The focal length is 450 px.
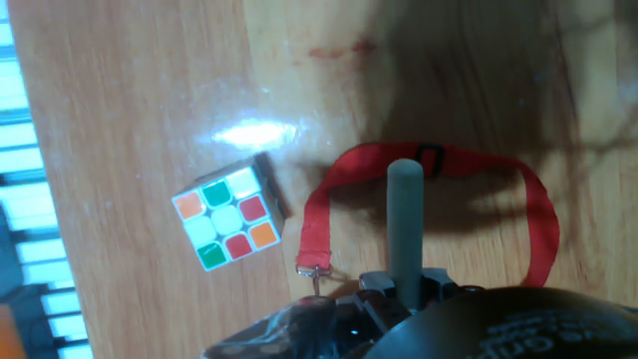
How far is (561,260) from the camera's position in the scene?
14.49 inches

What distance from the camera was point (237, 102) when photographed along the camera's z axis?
33.5 cm

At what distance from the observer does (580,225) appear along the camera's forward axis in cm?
36.4

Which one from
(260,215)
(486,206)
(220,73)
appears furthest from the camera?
(486,206)

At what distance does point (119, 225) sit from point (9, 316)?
97mm

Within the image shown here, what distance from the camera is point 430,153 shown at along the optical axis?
333 millimetres

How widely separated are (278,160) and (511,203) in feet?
0.61

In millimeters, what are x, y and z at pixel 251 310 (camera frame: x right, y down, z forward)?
(-60, 103, 364)

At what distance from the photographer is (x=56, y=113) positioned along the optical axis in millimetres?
329

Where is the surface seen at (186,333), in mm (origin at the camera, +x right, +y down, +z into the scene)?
(-112, 122, 365)

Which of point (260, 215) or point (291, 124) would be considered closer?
point (260, 215)

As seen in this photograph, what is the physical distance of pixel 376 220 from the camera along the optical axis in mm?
355

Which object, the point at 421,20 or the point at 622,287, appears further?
the point at 622,287

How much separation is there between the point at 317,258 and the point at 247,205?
9.0cm

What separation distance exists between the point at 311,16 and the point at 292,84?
0.164ft

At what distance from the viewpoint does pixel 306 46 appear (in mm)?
330

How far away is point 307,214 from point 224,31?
0.482 ft

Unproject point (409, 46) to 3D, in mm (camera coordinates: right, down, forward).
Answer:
(62, -100, 334)

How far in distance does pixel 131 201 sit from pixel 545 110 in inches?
12.72

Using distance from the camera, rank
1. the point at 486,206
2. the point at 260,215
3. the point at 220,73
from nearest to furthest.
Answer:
the point at 260,215
the point at 220,73
the point at 486,206

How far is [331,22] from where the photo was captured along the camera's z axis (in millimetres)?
329

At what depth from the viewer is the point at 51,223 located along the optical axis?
1.134ft
